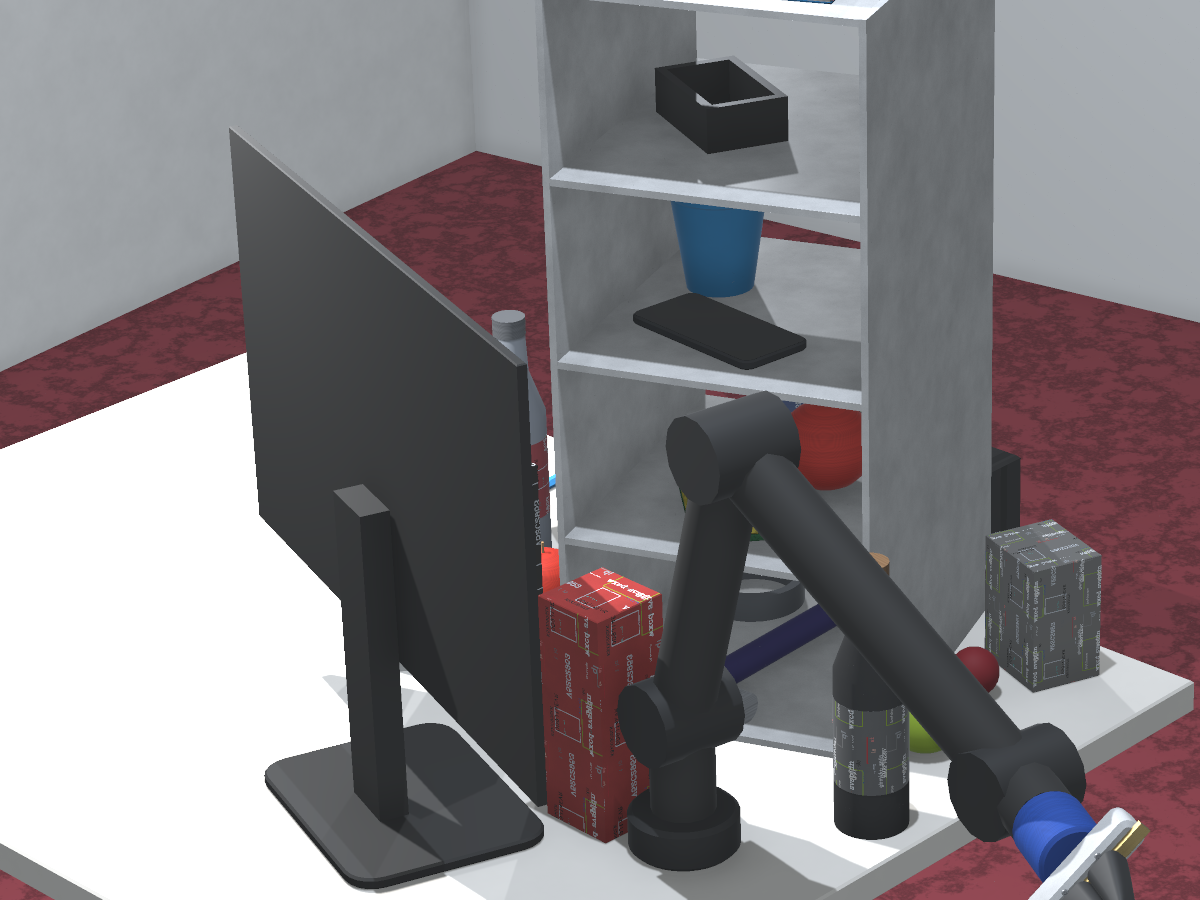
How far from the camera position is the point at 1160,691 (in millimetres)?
3284

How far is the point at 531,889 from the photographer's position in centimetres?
302.5

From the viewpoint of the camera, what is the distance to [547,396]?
20.161 ft

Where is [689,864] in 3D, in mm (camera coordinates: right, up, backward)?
(70, -323, -3035)

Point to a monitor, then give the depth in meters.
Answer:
(395, 532), 3.009 meters

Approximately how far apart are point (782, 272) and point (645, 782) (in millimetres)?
484

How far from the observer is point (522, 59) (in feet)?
23.079

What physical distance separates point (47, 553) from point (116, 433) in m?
0.270

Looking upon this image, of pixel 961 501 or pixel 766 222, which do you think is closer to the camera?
pixel 961 501

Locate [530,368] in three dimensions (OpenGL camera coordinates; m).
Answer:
(-0.112, 0.131, -6.249)

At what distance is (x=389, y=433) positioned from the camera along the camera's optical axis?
2.974m

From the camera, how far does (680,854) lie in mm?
3031

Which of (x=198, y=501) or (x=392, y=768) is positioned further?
(x=198, y=501)

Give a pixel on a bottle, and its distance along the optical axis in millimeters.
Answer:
(868, 748), 3042 millimeters

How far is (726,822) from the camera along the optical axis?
3041 millimetres

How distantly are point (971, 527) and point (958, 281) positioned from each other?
0.247 meters

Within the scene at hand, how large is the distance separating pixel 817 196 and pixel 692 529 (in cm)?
30.8

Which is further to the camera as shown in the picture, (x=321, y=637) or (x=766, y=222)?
(x=766, y=222)

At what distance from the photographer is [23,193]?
20.541ft
